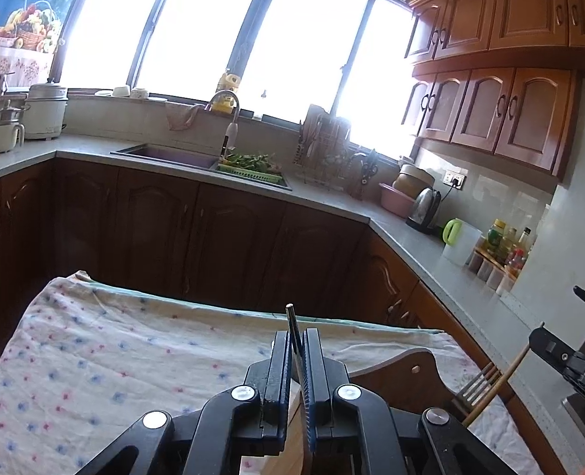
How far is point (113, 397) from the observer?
226 mm

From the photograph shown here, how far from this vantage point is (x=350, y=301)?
1.194 meters

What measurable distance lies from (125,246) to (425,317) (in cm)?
118.0

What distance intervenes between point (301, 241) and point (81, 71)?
6.253ft

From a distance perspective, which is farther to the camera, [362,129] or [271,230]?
[362,129]

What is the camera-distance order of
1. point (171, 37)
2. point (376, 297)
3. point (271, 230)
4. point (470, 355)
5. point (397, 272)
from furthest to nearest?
point (171, 37), point (271, 230), point (376, 297), point (397, 272), point (470, 355)

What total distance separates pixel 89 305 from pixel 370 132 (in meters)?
1.846

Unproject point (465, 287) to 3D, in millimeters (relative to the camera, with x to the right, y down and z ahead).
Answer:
(534, 143, 761)

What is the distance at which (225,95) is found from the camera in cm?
140.7

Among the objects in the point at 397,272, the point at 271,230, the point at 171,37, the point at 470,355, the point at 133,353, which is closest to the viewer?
the point at 133,353

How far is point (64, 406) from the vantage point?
18.5cm

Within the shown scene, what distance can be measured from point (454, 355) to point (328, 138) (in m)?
1.207

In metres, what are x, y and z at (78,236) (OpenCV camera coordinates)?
(-0.967, -0.030, 1.045)

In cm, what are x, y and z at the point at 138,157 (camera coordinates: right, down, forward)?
(-63.6, -34.7, 104.1)

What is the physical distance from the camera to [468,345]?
0.542 meters

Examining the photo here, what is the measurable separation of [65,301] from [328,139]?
1354 mm

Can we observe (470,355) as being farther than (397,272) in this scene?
No

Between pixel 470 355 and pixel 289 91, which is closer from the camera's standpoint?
pixel 470 355

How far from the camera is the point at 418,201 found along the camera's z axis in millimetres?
1330

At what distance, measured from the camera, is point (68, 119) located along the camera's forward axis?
128.6cm

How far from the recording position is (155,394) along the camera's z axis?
0.253 meters

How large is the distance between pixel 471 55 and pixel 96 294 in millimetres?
1491

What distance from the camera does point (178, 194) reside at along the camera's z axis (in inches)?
41.75
